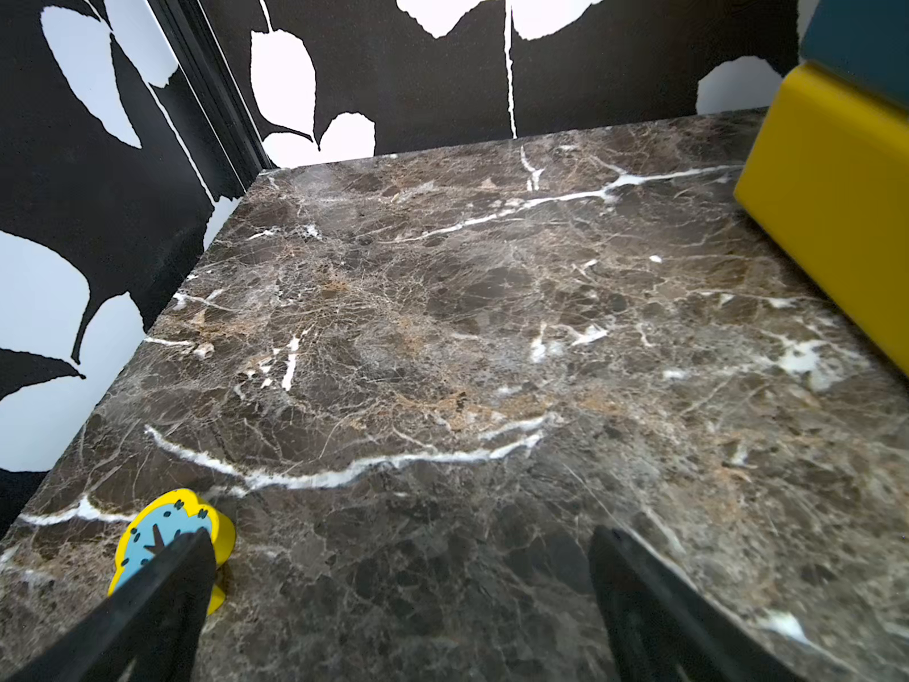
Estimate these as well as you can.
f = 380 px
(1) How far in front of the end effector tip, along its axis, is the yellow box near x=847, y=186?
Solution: 11.5 cm more.
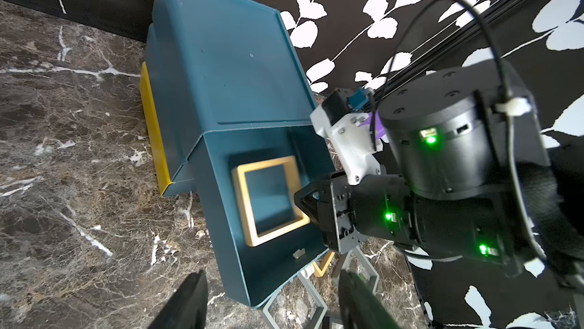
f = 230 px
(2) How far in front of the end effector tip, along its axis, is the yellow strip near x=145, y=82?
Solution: 32.0 cm more.
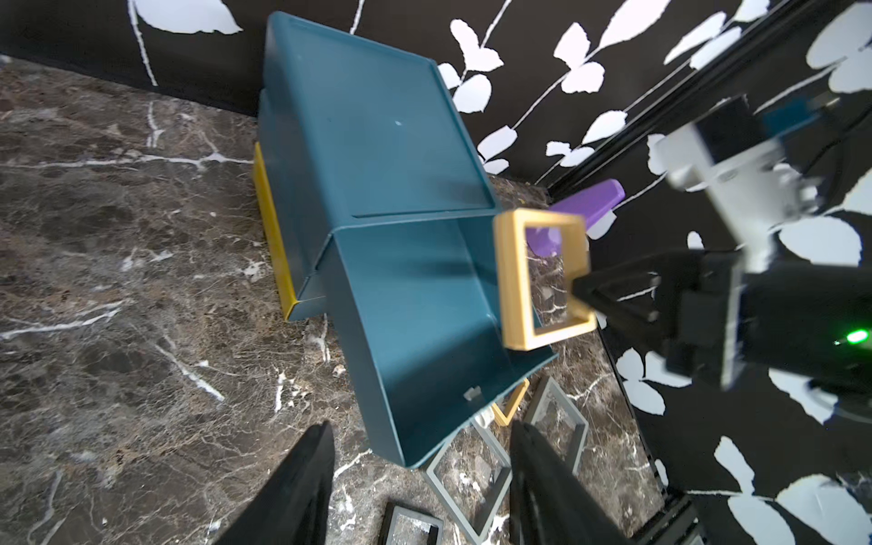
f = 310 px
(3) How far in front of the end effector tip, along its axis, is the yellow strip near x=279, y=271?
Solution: 25.4 cm more.
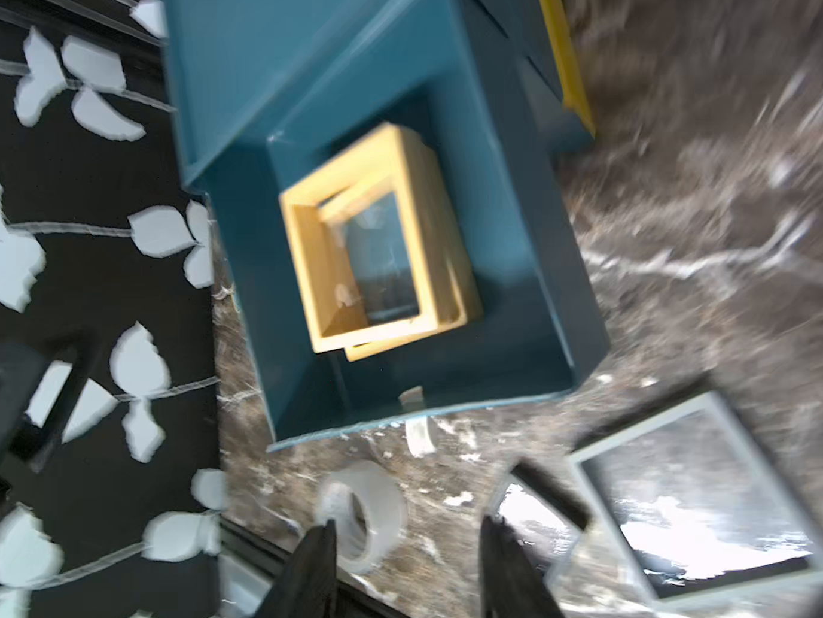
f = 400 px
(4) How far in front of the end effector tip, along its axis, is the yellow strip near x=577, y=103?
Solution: 23.0 cm more.
